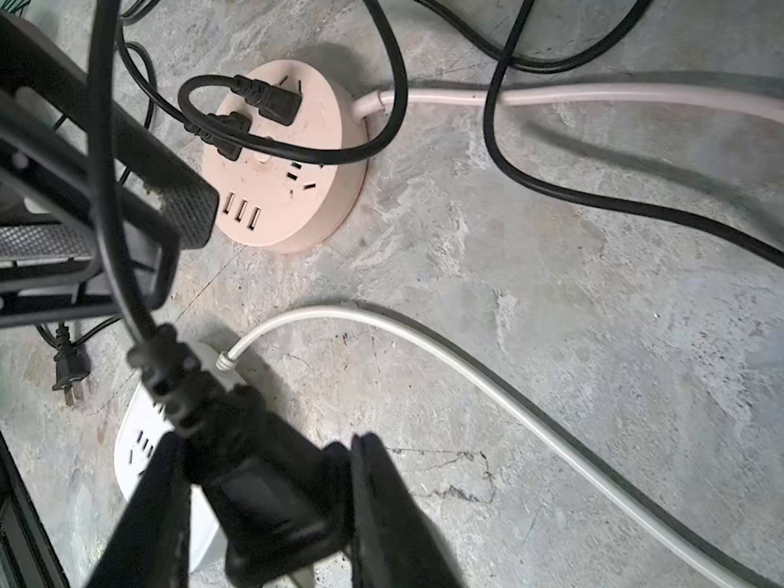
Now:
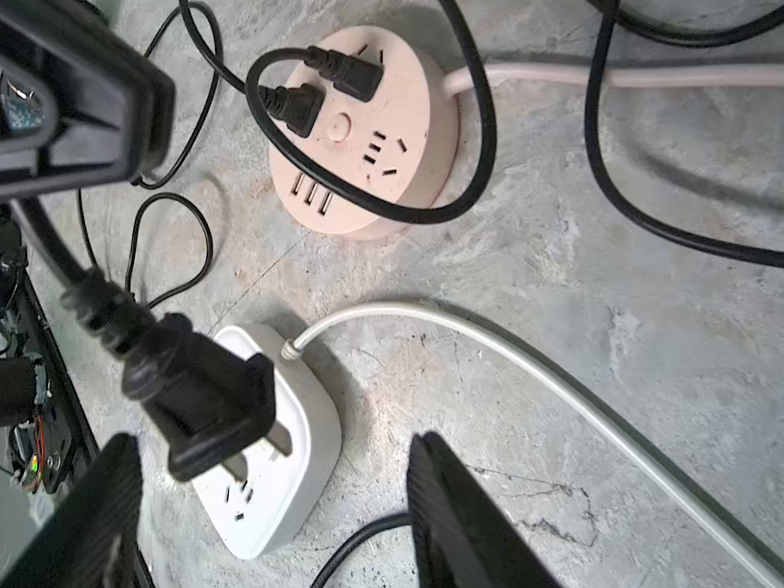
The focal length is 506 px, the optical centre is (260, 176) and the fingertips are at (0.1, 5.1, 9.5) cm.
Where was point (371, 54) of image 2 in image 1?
[291, 84]
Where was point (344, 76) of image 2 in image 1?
[267, 102]
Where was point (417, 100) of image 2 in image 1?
[331, 122]
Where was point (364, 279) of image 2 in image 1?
[291, 289]
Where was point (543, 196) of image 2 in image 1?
[438, 200]
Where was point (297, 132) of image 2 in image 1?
[227, 156]
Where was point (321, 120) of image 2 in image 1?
[249, 144]
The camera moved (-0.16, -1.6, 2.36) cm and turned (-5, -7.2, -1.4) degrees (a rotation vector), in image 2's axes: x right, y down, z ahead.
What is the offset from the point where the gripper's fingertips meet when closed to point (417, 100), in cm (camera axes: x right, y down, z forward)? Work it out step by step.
Same point in image 1: (331, 122)
Lens distortion: small
With the camera's turn undone = (331, 122) rotated by (5, 7.2, 1.4) degrees = (401, 77)
Shift in y = 77 − 100 = -23 px
Pixels from centre = 77 − 176 = -99 px
Depth = (focal length × move down − pixels from centre × move ahead) ÷ shift = (506 × (-1.6) − (-99) × 2.36) ÷ (-23) = (-809.6 − (-233.64)) ÷ (-23) = -575.96 ÷ (-23) = 25.0 cm
Right of the camera ≈ 7.7 cm
Down from the camera ≈ -3.5 cm
From the fingertips = (right, down, depth) − fingertips = (7.7, -3.5, 25.0) − (0.1, 5.1, 9.5) = (7.6, -8.6, 15.5) cm
Would closing now pinch that exact spot? no
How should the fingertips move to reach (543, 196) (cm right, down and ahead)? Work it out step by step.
Same point in image 1: (438, 200)
Lens distortion: small
With the camera's turn undone = (438, 200) rotated by (5, 7.2, 1.4) degrees = (513, 161)
Shift in y = 161 − 196 = -35 px
Pixels from centre = 161 − 176 = -15 px
Depth = (focal length × move down − pixels from centre × move ahead) ÷ shift = (506 × (-1.6) − (-15) × 2.36) ÷ (-35) = (-809.6 − (-35.4)) ÷ (-35) = -774.2 ÷ (-35) = 22.1 cm
Right of the camera = (x − centre x) × depth ÷ focal length = (543 − 260) × 22.1 ÷ 506 = 12.4 cm
Down from the camera = (y − centre y) × depth ÷ focal length = (196 − 176) × 22.1 ÷ 506 = 0.9 cm
From the fingertips = (right, down, depth) − fingertips = (12.4, 0.9, 22.1) − (0.1, 5.1, 9.5) = (12.3, -4.2, 12.6) cm
Would closing now pinch that exact spot? no
